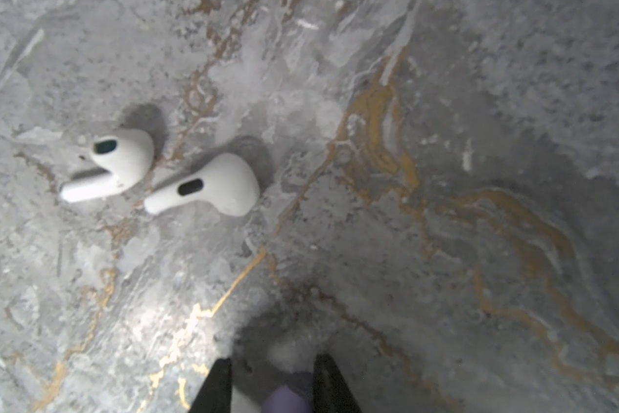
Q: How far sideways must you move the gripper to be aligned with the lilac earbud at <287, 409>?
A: 0.005 meters to the right.
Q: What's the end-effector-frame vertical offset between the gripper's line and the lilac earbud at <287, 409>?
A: 0.003 meters down.
